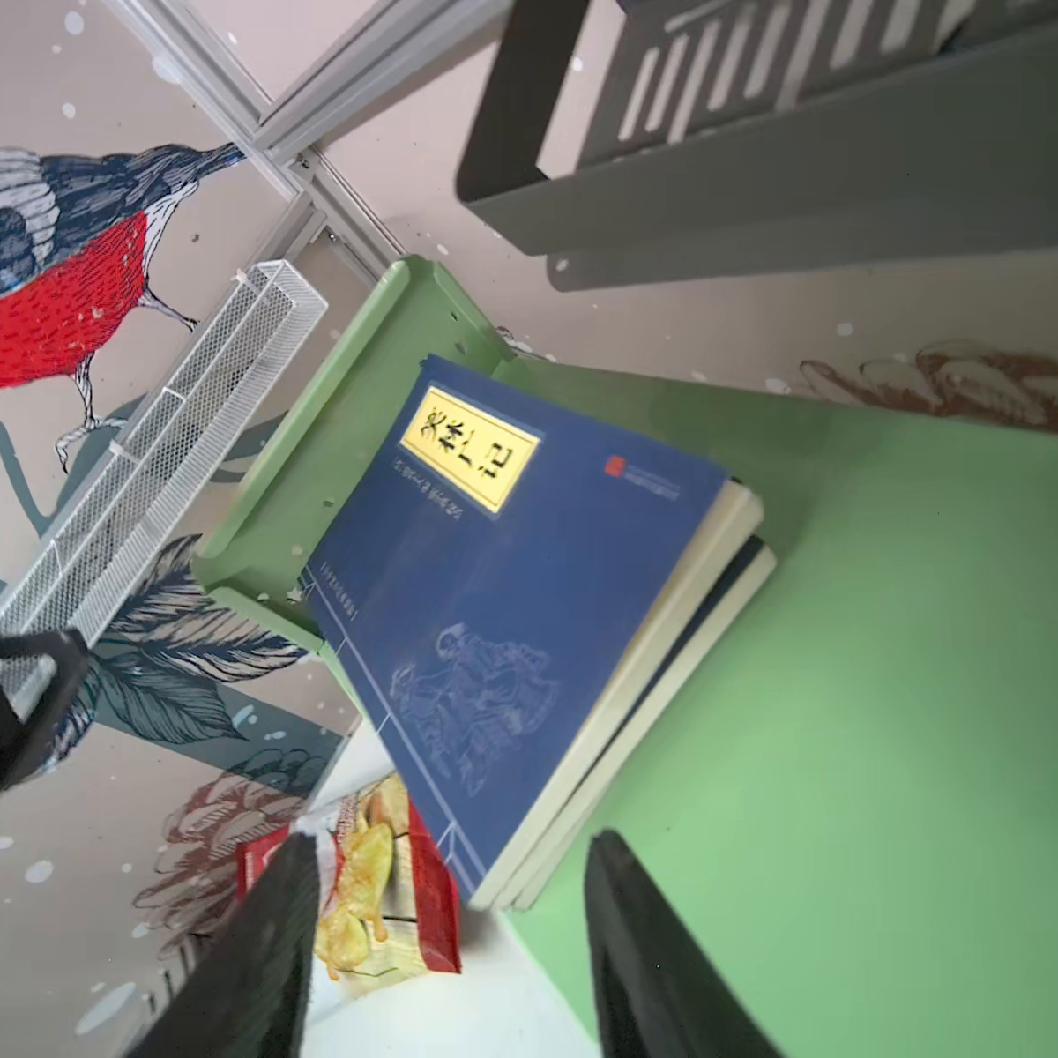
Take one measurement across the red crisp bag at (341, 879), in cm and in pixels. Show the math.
Physical size ≈ 17.1 cm
Edge pixels: (309, 814), (393, 982)
Size in the image = sqrt((393 - 309)^2 + (982 - 814)^2) = 188 px
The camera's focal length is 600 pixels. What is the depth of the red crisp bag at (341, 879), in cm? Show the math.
Depth = focal length * physical size / size in the image = 600 * 17.1 / 188 = 54.6 cm
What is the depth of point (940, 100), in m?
0.116
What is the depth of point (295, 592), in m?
0.329
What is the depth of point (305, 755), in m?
0.753
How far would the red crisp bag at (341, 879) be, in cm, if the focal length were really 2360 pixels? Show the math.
Depth = focal length * physical size / size in the image = 2360 * 17.1 / 188 = 214.7 cm
